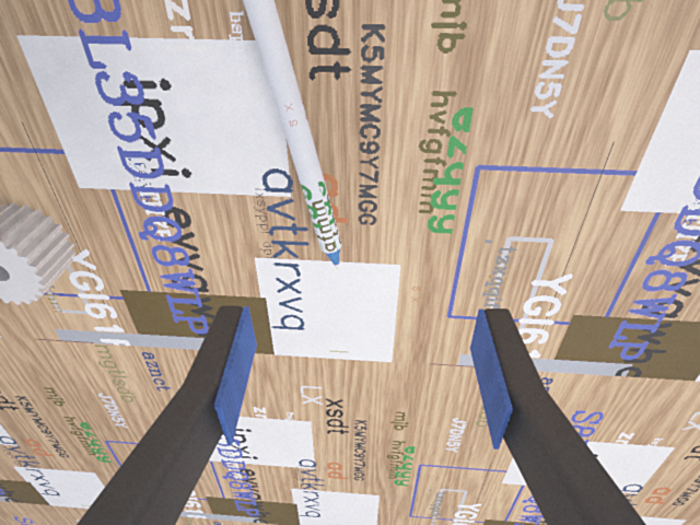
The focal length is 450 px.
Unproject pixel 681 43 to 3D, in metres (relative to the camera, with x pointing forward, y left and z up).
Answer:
(0.137, -0.100, 0.066)

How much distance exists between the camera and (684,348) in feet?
0.705

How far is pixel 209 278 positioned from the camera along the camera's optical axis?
0.211 metres

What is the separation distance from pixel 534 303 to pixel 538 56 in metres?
0.107

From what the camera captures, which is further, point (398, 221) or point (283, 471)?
point (283, 471)

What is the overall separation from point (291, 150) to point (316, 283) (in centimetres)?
6.9

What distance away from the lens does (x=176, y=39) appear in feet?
0.483

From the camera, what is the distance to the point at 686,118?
15.0cm

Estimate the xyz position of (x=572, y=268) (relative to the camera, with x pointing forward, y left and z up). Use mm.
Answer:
(191, -94, -3)

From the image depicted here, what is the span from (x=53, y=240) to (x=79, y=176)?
34 millimetres

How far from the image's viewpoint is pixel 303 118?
6.04 inches

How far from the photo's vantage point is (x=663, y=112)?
0.149 metres

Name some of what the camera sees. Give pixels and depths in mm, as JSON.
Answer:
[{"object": "pen", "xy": [294, 121], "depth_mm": 152}, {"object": "gear", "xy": [30, 254], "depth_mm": 181}]

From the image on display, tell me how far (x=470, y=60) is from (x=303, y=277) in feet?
0.364

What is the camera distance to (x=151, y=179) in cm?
18.0

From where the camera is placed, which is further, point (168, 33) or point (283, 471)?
point (283, 471)

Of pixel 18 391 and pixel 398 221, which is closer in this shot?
pixel 398 221

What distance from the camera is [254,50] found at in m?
0.147
